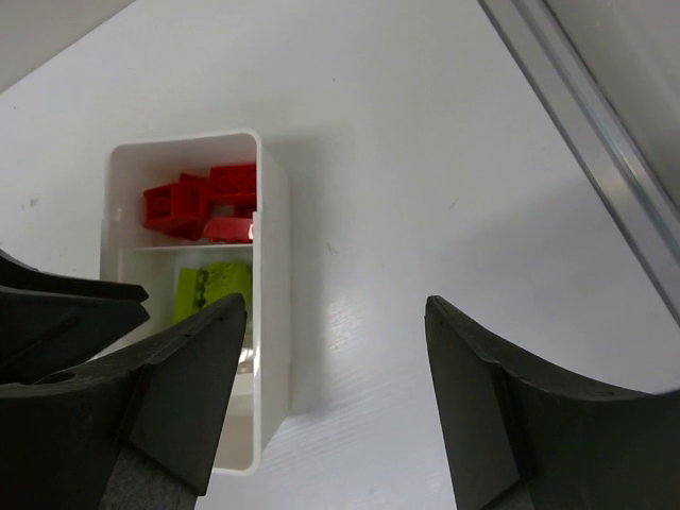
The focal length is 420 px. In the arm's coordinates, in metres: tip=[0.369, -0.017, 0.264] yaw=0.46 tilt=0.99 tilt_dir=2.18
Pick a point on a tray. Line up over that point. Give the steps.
Tray: at (271, 266)
Going straight down, the gripper lands at: (404, 300)
Error right in the image ≈ -0.103 m
Error up in the image ≈ 0.027 m
Image right, in the arm's axes = (cos(yaw), sin(yaw)) = (cos(0.46), sin(0.46)) = (0.896, 0.444)
Image up, in the arm's axes = (-sin(yaw), cos(yaw)) = (-0.444, 0.896)
Move = error right · image right + error up · image up = -0.103 · (0.896, 0.444) + 0.027 · (-0.444, 0.896) = (-0.104, -0.022) m
New position = tip + move = (0.369, -0.017) + (-0.104, -0.022) = (0.265, -0.039) m
Length of the move = √((-0.104)² + (-0.022)²) = 0.106 m
Already lined up (within 0.02 m)? 0.106 ≥ 0.02, so no
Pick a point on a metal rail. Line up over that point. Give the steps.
Metal rail: at (595, 159)
Going straight down, the gripper lands at: (404, 300)
Error right in the image ≈ 0.170 m
Error up in the image ≈ 0.124 m
Image right, in the arm's axes = (cos(yaw), sin(yaw)) = (cos(0.46), sin(0.46)) = (0.896, 0.444)
Image up, in the arm's axes = (-sin(yaw), cos(yaw)) = (-0.444, 0.896)
Move = error right · image right + error up · image up = 0.170 · (0.896, 0.444) + 0.124 · (-0.444, 0.896) = (0.097, 0.187) m
New position = tip + move = (0.369, -0.017) + (0.097, 0.187) = (0.466, 0.170) m
Length of the move = √(0.097² + 0.187²) = 0.211 m
Already lined up (within 0.02 m)? 0.211 ≥ 0.02, so no
